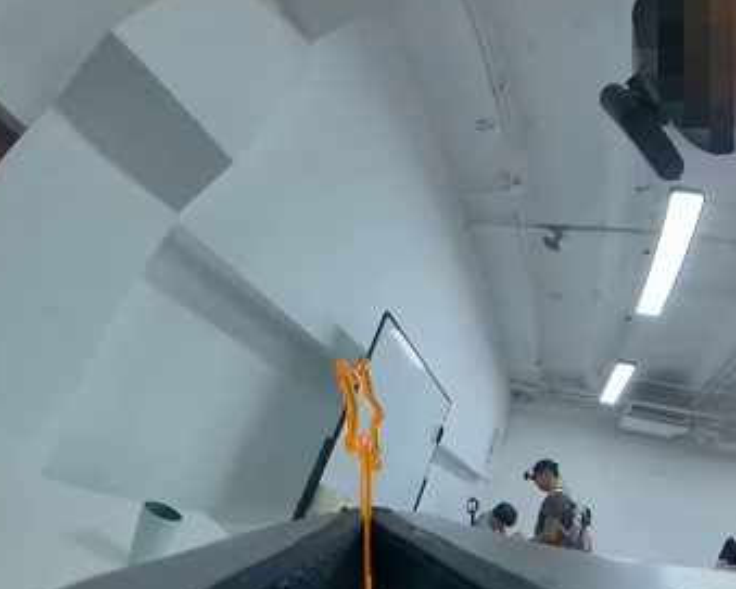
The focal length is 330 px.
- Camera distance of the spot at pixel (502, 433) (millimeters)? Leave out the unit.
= 4664
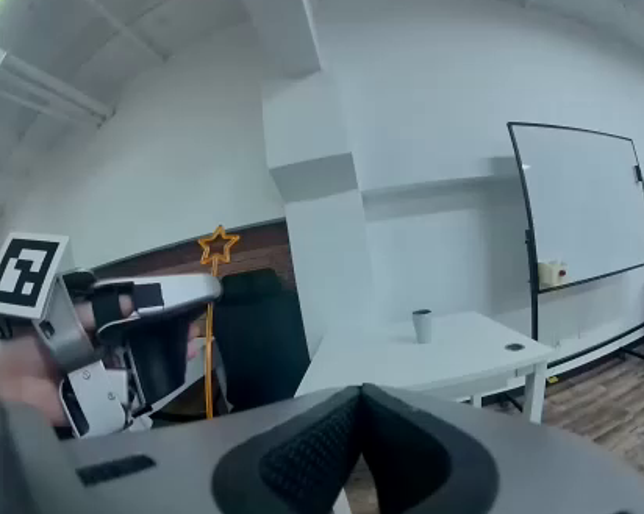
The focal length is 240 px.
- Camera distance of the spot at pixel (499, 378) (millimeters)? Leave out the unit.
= 502
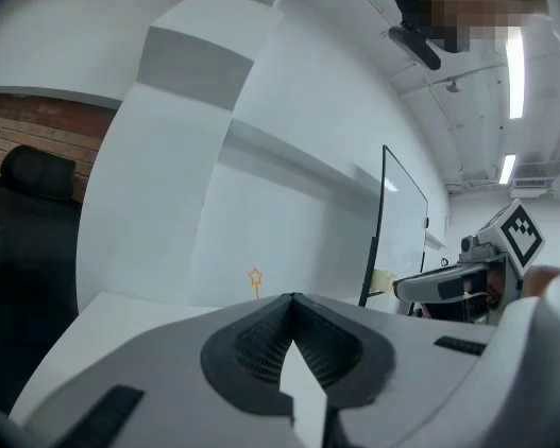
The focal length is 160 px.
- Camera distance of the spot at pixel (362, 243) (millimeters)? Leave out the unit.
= 1215
